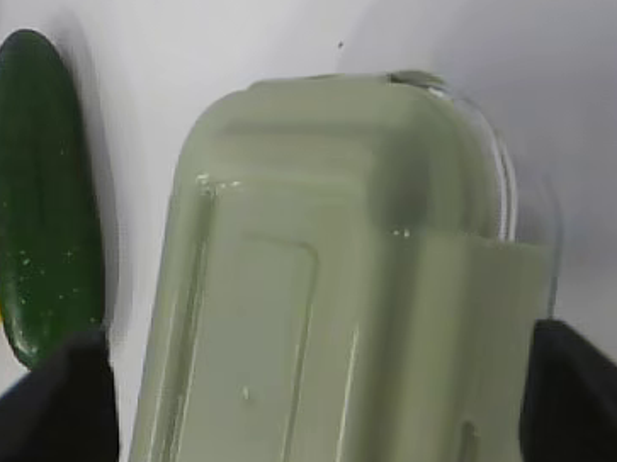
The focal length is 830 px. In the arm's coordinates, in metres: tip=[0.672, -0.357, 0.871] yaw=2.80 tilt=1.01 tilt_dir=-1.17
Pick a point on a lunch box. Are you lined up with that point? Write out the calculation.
Lunch box: pixel (335, 372)
Where the gripper would land if lowered straight down: (481, 385)
Error right in the picture: about -0.024 m
Error up in the picture: about 0.003 m
Picture right, in the arm's axes = (cos(yaw), sin(yaw)) = (cos(2.80), sin(2.80)) = (-0.942, 0.335)
Picture up, in the arm's axes = (-sin(yaw), cos(yaw)) = (-0.335, -0.942)
Move = error right * picture right + error up * picture up = -0.024 * (-0.942, 0.335) + 0.003 * (-0.335, -0.942) = (0.022, -0.011) m
Goal = tip + move = (0.672, -0.357) + (0.022, -0.011) = (0.694, -0.368) m
Distance to move = sqrt(0.022^2 + (-0.011)^2) = 0.025 m
Lined up (within 0.02 m)? 0.025 >= 0.02, so no
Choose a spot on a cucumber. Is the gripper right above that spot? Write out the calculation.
Cucumber: pixel (43, 219)
Where the gripper would land if lowered straight down: (481, 385)
Error right in the picture: about -0.232 m
Error up in the picture: about 0.076 m
Picture right, in the arm's axes = (cos(yaw), sin(yaw)) = (cos(2.80), sin(2.80)) = (-0.942, 0.335)
Picture up, in the arm's axes = (-sin(yaw), cos(yaw)) = (-0.335, -0.942)
Move = error right * picture right + error up * picture up = -0.232 * (-0.942, 0.335) + 0.076 * (-0.335, -0.942) = (0.193, -0.149) m
Goal = tip + move = (0.672, -0.357) + (0.193, -0.149) = (0.865, -0.506) m
Distance to move = sqrt(0.193^2 + (-0.149)^2) = 0.244 m
Lined up (within 0.02 m)? 0.244 >= 0.02, so no
